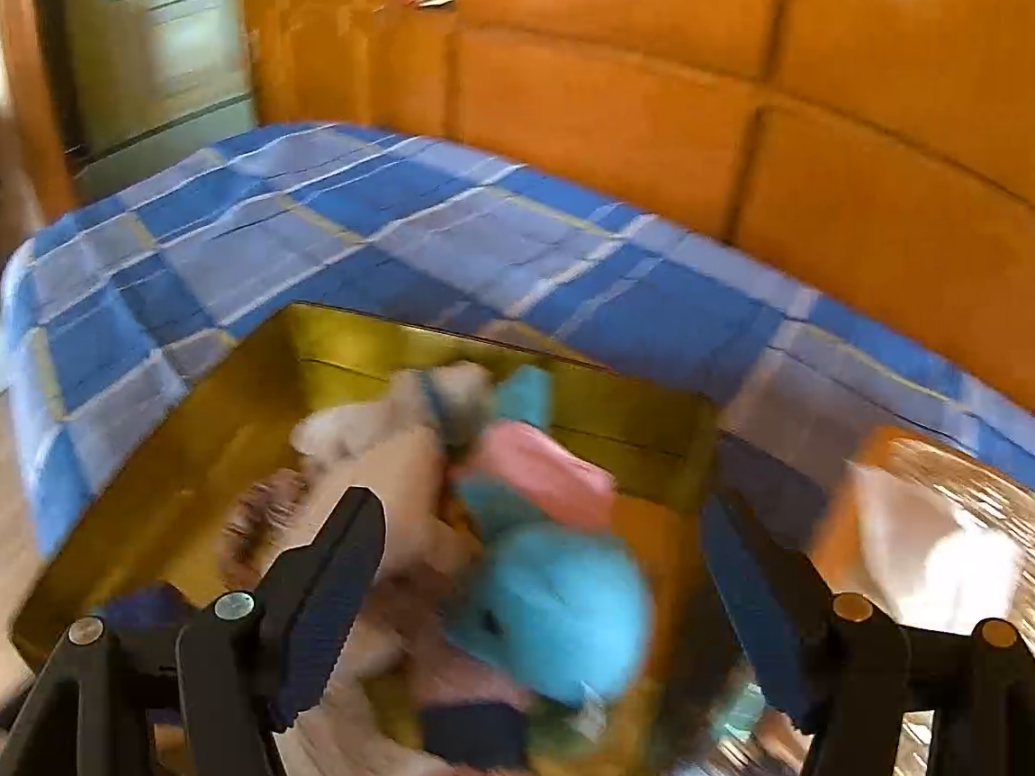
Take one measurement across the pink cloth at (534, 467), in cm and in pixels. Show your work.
True size ≈ 6.7 cm
Opposite edges: (480, 436), (611, 513)
Size in pixels = sqrt((611 - 480)^2 + (513 - 436)^2) = 152 px
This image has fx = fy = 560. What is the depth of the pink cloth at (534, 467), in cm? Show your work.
Distance from the camera = focal length * true size / size in pixels = 560 * 6.7 / 152 = 24.7 cm
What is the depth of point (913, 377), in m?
0.38
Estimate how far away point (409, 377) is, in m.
0.29
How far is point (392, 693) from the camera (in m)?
0.19
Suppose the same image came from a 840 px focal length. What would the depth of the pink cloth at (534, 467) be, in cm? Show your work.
Distance from the camera = focal length * true size / size in pixels = 840 * 6.7 / 152 = 37.0 cm
